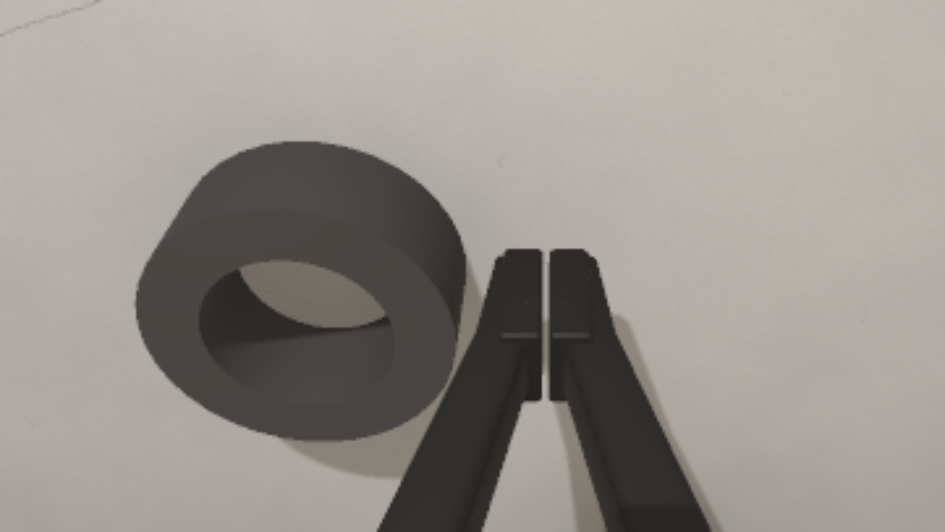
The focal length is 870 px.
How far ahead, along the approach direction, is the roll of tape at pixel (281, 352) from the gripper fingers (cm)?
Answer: Roughly 0.8 cm ahead of the tips.
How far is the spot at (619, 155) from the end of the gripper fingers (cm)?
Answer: 2.4 cm.
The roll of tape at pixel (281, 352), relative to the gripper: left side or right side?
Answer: Left.
